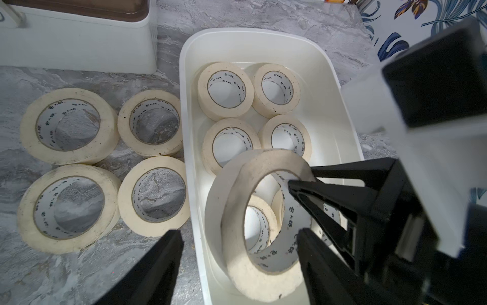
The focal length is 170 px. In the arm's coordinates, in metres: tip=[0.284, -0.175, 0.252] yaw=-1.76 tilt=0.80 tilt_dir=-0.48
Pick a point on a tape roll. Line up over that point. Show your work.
Tape roll: pixel (46, 111)
Where the gripper would land: (203, 210)
Offset right in the picture ≈ -0.246 m
Offset up in the picture ≈ 0.138 m
Picture right, in the arm's axes = (cos(yaw), sin(yaw)) = (cos(-1.76), sin(-1.76)) = (-0.188, -0.982)
Picture up, in the arm's axes = (-sin(yaw), cos(yaw)) = (0.982, -0.188)
Move = offset right × picture right + offset up × picture up = -0.246 × (-0.188, -0.982) + 0.138 × (0.982, -0.188) = (0.182, 0.216) m
Target = tip + move = (0.284, -0.175) + (0.182, 0.216) = (0.466, 0.041) m
Distance to move = √(0.182² + 0.216²) = 0.282 m
Already lined up (within 0.02 m)? 0.282 ≥ 0.02, so no
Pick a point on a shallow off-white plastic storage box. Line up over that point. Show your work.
Shallow off-white plastic storage box: pixel (110, 41)
Where the gripper would land: (203, 210)
Offset right in the picture ≈ -0.157 m
Offset up in the picture ≈ 0.228 m
Picture right, in the arm's axes = (cos(yaw), sin(yaw)) = (cos(-1.76), sin(-1.76)) = (-0.188, -0.982)
Picture up, in the arm's axes = (-sin(yaw), cos(yaw)) = (0.982, -0.188)
Move = offset right × picture right + offset up × picture up = -0.157 × (-0.188, -0.982) + 0.228 × (0.982, -0.188) = (0.253, 0.111) m
Target = tip + move = (0.284, -0.175) + (0.253, 0.111) = (0.537, -0.064) m
Distance to move = √(0.253² + 0.111²) = 0.276 m
Already lined up (within 0.02 m)? 0.276 ≥ 0.02, so no
